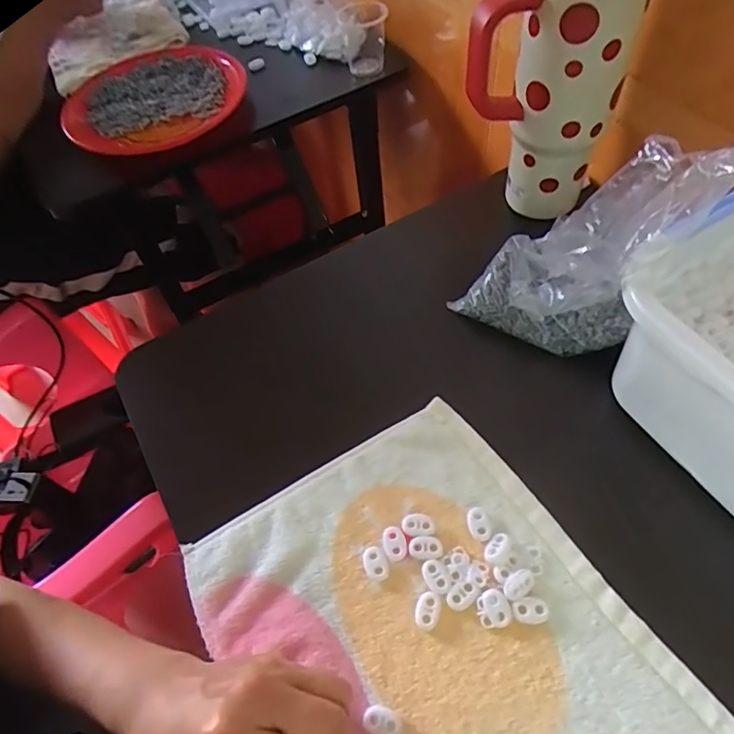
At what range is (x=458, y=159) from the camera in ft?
2.606

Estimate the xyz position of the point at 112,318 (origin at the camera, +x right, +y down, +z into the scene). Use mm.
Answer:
(-669, -126, 1396)

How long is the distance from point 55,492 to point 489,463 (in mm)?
807

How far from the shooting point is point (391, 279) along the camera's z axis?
586 millimetres

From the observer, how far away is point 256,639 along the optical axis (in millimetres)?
332

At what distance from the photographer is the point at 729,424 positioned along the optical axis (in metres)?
0.299

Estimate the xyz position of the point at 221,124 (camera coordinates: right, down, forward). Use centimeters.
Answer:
(-18.2, -30.3, 67.0)

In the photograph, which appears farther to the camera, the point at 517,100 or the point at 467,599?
the point at 517,100

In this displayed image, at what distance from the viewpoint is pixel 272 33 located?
0.830 m

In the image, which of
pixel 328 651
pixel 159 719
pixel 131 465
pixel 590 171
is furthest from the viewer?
pixel 131 465

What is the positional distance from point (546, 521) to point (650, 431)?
3.77 inches

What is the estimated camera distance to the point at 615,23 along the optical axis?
0.376 metres

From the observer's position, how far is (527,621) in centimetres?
32.1

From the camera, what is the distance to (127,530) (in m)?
0.654

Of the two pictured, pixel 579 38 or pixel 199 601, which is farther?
pixel 579 38

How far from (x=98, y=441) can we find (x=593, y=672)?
3.047 feet

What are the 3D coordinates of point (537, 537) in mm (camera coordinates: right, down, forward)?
(114, 114, 351)

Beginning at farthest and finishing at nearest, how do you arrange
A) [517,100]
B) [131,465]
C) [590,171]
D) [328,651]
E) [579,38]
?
[131,465] > [590,171] > [517,100] > [579,38] > [328,651]

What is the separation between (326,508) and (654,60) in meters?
0.445

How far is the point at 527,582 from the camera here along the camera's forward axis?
1.083 ft

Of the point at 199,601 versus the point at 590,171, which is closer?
the point at 199,601

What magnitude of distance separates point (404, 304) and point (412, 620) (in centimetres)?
36.0

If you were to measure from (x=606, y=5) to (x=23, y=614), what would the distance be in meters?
0.576
